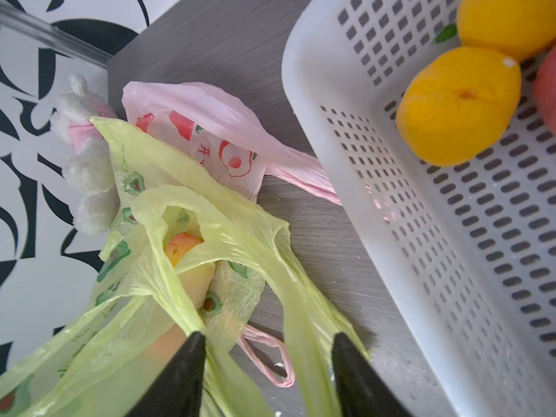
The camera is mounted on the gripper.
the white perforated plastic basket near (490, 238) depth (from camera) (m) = 0.18
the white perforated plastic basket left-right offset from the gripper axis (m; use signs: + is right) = 0.16
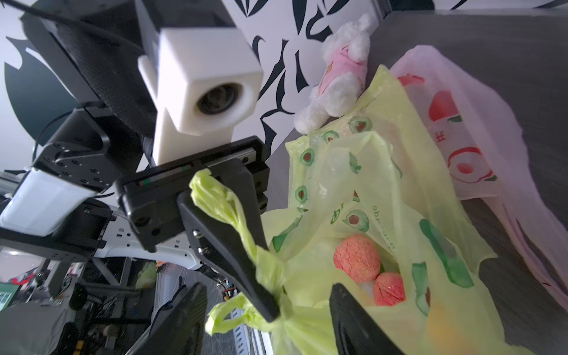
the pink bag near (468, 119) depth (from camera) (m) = 0.28
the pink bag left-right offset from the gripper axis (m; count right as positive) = 0.27
